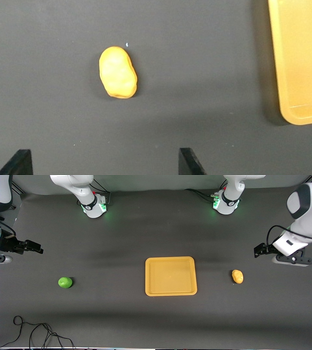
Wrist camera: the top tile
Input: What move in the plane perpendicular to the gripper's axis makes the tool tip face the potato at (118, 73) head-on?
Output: Right: 4 mm / up: 34 mm
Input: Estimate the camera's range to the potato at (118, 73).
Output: Around 416 mm
